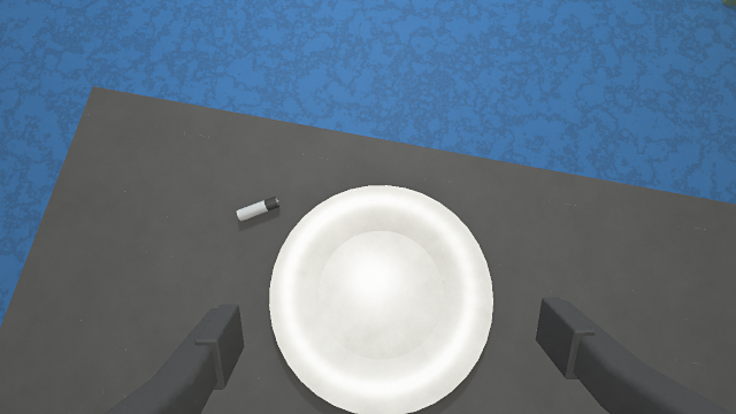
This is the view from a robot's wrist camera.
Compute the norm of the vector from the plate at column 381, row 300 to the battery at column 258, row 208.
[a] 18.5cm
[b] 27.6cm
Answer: [a]
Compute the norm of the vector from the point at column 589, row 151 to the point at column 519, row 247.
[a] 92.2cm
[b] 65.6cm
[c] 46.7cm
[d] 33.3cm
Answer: [a]
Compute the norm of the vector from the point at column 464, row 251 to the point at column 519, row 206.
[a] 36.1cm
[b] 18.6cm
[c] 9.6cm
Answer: [c]
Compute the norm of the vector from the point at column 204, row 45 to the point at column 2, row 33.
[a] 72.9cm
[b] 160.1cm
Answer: [a]
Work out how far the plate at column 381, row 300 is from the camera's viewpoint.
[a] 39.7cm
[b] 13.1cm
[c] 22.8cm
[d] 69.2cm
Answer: [a]
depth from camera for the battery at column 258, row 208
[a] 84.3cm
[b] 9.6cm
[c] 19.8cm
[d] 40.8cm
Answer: [d]
